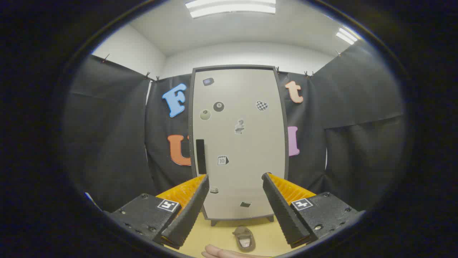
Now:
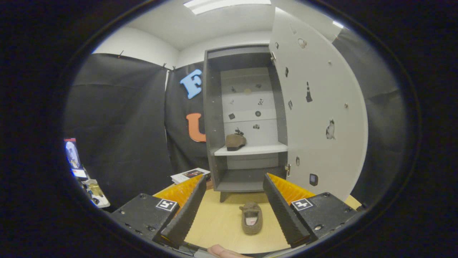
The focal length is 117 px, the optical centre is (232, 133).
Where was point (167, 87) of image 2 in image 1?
[148, 101]
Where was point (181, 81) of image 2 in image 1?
[164, 96]
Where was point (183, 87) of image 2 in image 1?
[165, 103]
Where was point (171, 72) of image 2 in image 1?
[154, 84]
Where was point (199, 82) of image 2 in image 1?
[183, 99]
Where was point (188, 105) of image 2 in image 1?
[169, 124]
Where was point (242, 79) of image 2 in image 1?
hidden
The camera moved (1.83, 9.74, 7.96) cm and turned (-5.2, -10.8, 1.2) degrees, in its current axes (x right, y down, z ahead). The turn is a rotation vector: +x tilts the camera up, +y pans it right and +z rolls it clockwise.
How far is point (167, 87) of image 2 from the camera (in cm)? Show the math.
Match in image 1: (148, 101)
Lens distortion: too large to triangulate
Estimated depth ≈ 115.4 cm
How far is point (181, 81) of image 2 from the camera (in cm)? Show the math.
Match in image 1: (164, 96)
Lens distortion: too large to triangulate
Estimated depth ≈ 113.9 cm
